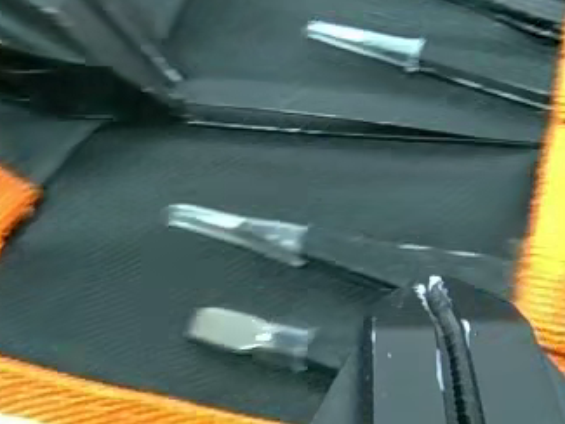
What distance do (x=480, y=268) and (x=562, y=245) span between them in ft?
0.046

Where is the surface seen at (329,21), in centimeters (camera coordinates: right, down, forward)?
(1.0, -4.0, 14.8)

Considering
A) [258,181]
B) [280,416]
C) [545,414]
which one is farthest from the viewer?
[258,181]

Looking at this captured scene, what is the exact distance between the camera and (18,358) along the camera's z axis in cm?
11.5

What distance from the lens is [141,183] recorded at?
0.132 meters

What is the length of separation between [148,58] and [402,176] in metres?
0.053

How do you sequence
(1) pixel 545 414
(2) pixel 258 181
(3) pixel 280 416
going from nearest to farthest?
(1) pixel 545 414 < (3) pixel 280 416 < (2) pixel 258 181

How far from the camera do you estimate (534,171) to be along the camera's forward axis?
11.8 centimetres

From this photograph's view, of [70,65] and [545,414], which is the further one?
[70,65]

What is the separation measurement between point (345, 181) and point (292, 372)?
3.8 cm

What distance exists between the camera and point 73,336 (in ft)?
0.378

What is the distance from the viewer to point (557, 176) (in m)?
0.115

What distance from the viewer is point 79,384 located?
0.109 meters

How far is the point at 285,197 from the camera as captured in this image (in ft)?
0.407

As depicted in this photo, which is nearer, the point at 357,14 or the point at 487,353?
the point at 487,353

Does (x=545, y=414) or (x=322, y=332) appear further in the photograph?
(x=322, y=332)

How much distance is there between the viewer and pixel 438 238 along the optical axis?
0.113 m

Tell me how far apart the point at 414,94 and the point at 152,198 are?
0.053 metres

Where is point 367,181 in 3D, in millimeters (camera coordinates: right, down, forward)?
(16, -5, 124)

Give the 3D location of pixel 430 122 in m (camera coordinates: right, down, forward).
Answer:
(0.028, -0.017, 0.127)

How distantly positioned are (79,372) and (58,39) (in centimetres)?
5.6

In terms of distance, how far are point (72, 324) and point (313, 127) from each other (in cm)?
5.6

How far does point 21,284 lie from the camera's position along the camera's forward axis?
12.4 cm
